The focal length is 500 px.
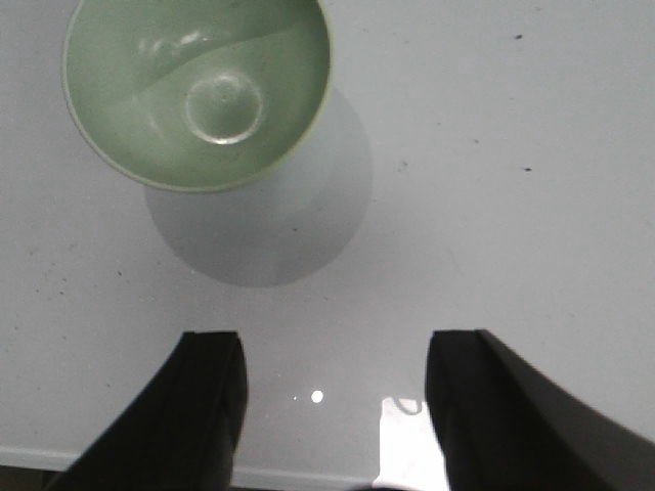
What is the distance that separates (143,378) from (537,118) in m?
0.27

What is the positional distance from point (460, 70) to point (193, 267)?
0.20 metres

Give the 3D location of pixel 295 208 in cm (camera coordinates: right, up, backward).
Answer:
(-1.7, 1.5, -29.4)

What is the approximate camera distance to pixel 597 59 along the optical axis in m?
0.30

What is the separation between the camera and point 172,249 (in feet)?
0.96

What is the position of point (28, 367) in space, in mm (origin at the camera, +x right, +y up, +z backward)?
(-167, -76, -288)

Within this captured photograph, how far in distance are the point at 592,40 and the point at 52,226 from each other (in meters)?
0.34

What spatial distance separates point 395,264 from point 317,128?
0.09m

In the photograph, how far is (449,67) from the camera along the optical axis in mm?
303

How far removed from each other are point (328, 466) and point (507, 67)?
251 mm

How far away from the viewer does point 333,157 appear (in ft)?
0.98

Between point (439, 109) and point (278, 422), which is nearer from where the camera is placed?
point (278, 422)

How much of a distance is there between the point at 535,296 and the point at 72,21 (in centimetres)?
28.3

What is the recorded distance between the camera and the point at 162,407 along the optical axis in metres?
0.09

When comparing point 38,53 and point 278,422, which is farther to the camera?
point 38,53

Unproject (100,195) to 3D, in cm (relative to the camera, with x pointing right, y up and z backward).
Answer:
(-13.2, 2.2, -29.9)

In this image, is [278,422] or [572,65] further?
[572,65]

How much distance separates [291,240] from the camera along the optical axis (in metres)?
0.29

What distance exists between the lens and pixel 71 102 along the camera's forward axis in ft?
0.81

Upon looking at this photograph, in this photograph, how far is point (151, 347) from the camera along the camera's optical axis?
0.941ft

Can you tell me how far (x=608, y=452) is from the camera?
7.2 cm
